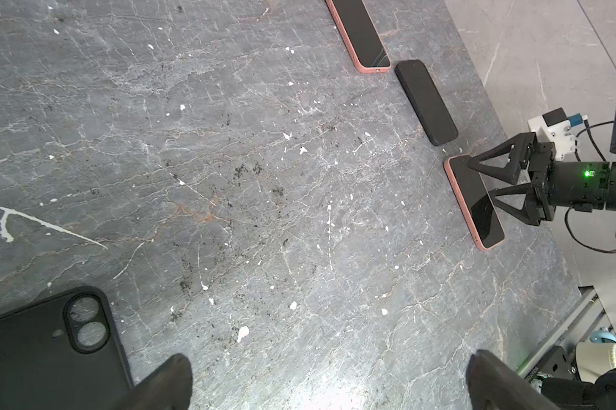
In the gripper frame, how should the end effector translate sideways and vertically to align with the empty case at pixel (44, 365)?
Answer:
Shift 0.19 meters to the left and 0.08 meters down.
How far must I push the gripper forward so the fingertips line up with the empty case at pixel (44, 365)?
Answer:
Looks like 0.06 meters.
